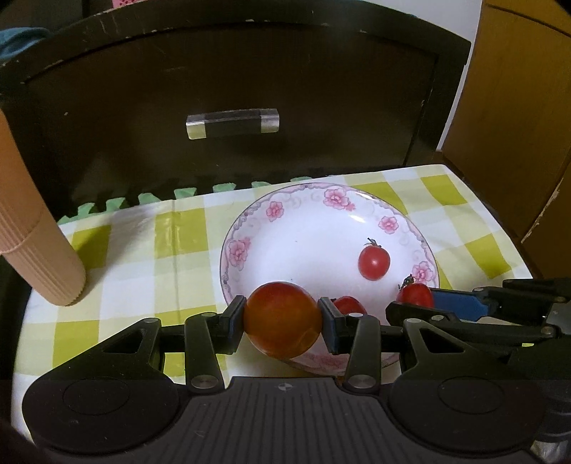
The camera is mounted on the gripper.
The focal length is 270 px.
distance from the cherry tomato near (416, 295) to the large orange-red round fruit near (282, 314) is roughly nine centimetres
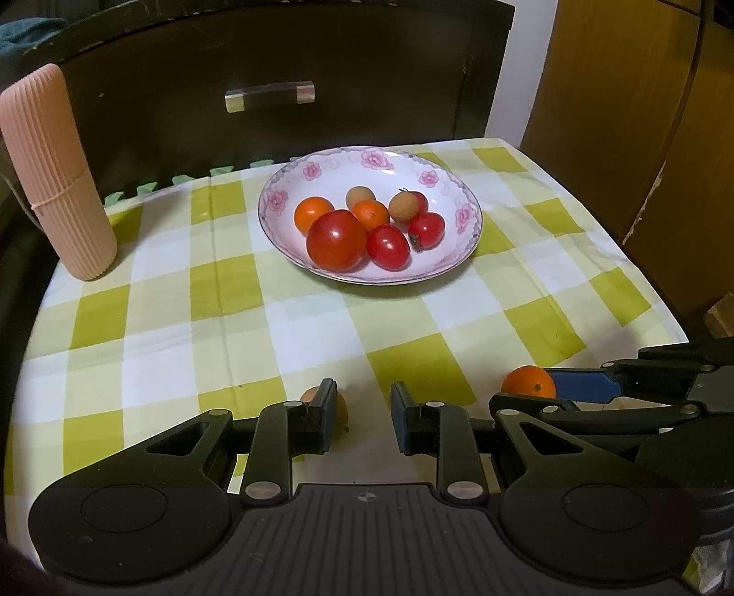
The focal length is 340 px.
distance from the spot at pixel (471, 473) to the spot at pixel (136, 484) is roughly seven centimetres
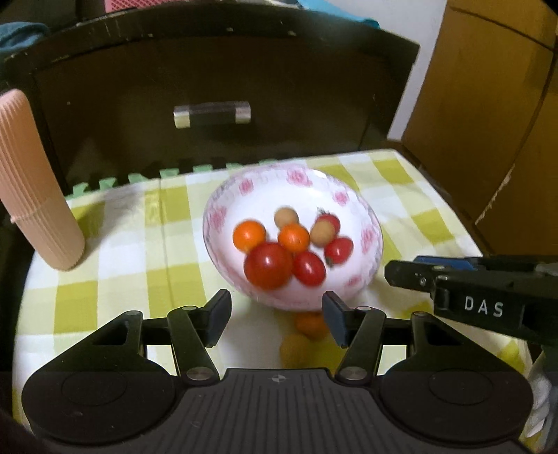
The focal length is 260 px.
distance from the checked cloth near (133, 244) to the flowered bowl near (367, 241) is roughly twenty-four centimetres
